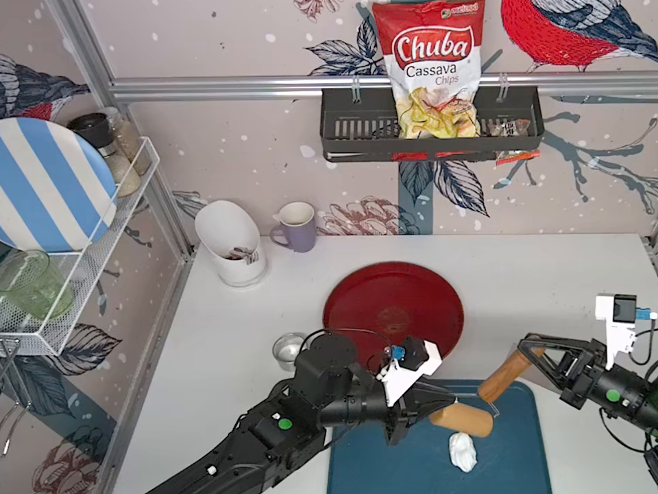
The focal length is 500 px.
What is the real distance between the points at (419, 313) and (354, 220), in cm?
30.9
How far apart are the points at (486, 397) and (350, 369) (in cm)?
21.9
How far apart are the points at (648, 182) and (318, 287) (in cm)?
82.1
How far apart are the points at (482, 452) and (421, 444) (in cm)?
11.1
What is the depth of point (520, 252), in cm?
123.1
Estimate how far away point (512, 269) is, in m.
1.191
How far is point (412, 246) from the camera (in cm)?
124.7
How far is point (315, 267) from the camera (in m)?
1.196
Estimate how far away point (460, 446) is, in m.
0.881
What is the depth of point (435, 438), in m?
0.903
